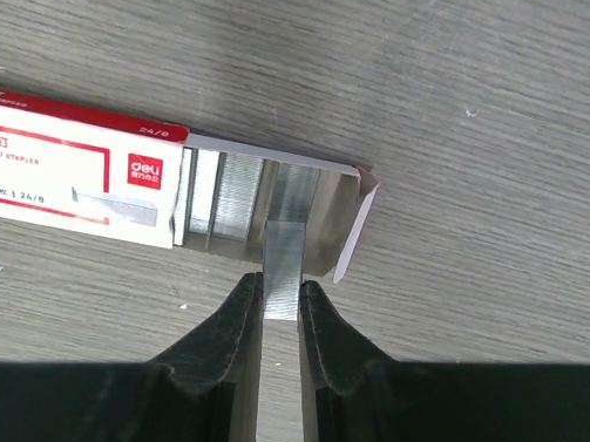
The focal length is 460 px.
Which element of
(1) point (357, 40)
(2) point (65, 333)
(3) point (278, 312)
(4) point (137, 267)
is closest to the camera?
(1) point (357, 40)

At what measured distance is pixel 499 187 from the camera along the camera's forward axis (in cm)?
14.7

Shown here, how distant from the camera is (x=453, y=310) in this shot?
0.177m

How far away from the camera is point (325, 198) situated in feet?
0.467

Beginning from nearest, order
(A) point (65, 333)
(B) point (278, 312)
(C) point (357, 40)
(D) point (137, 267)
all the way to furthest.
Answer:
(C) point (357, 40), (B) point (278, 312), (D) point (137, 267), (A) point (65, 333)

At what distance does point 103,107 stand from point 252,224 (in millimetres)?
56

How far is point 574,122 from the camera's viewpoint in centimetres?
13.4

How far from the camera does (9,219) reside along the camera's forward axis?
158mm

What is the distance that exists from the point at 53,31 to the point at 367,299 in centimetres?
13.4

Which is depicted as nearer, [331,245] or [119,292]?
[331,245]

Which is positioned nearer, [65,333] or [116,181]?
[116,181]

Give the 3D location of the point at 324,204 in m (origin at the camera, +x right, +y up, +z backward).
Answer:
(0.009, 0.005, -0.143)

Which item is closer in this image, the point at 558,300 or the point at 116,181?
the point at 116,181

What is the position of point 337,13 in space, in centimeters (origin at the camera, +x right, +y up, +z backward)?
(1.1, 5.4, -11.9)

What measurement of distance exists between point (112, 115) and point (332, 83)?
2.53 inches

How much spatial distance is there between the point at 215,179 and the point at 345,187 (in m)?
0.040

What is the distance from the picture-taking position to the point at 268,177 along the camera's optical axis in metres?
0.140

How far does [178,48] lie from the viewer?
4.91 inches

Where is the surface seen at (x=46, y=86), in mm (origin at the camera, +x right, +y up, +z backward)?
(-72, 39, -131)

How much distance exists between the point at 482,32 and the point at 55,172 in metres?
0.126

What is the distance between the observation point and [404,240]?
159mm

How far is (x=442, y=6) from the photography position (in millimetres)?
118

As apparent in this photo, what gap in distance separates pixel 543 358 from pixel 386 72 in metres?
0.142
